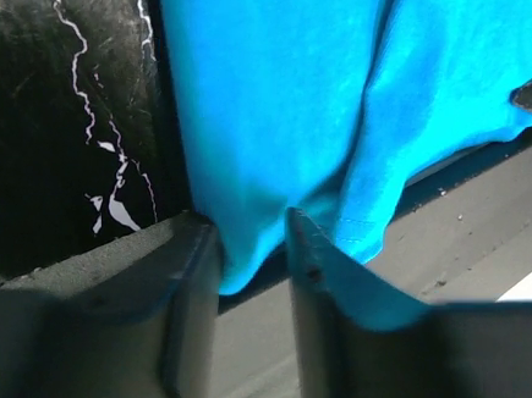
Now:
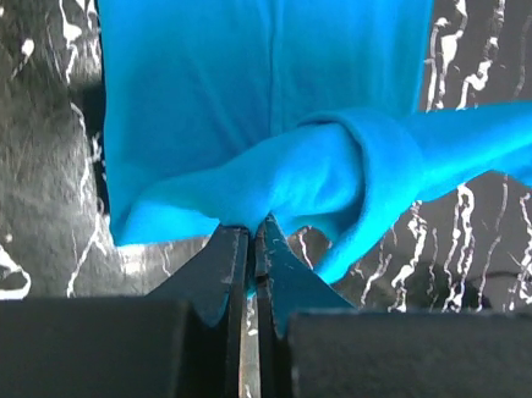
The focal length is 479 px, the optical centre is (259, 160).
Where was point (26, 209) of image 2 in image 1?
out of view
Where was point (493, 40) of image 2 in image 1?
out of view
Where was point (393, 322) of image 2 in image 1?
on the gripper
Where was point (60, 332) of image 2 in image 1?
on the gripper
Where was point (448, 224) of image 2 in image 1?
out of view
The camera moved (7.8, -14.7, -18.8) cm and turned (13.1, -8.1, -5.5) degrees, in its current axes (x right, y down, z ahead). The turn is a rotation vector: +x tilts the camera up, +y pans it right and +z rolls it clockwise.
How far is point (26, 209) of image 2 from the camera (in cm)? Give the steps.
In image 1: out of view, so can't triangulate
Estimated depth ≈ 24.0 cm
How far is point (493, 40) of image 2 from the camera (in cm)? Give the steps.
In image 1: out of view, so can't triangulate
Estimated depth ≈ 35.2 cm
